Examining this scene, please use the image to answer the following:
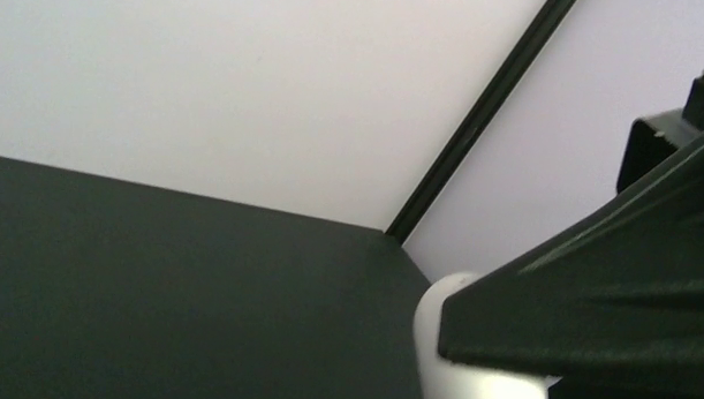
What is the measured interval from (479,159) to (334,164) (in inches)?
9.98

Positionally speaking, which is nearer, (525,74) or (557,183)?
(557,183)

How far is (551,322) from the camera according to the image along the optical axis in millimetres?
85

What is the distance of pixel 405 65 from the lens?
0.71 m

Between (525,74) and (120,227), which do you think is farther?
(525,74)

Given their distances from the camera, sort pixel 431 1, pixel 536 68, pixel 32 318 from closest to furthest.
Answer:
pixel 32 318
pixel 431 1
pixel 536 68

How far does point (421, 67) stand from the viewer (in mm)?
731

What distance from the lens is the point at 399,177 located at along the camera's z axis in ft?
2.81

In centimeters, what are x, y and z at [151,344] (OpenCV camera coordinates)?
(-16.1, 11.7, 43.0)

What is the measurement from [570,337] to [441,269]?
0.79 meters

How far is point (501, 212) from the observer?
790mm

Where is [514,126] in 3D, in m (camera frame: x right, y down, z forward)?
(0.269, -0.121, 0.800)

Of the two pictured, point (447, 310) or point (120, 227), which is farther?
point (120, 227)

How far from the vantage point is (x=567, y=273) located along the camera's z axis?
0.303 ft

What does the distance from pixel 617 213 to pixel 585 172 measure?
2.176 feet

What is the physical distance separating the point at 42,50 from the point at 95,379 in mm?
324

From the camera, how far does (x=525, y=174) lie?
2.525ft

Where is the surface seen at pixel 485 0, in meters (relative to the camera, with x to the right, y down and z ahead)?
(0.196, -0.291, 0.705)

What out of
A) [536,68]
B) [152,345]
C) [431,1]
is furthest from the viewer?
[536,68]

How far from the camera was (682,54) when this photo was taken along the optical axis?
2.025ft

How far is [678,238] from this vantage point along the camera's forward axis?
92 millimetres

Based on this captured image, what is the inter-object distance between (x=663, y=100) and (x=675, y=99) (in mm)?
16

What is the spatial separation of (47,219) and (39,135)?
0.12 metres
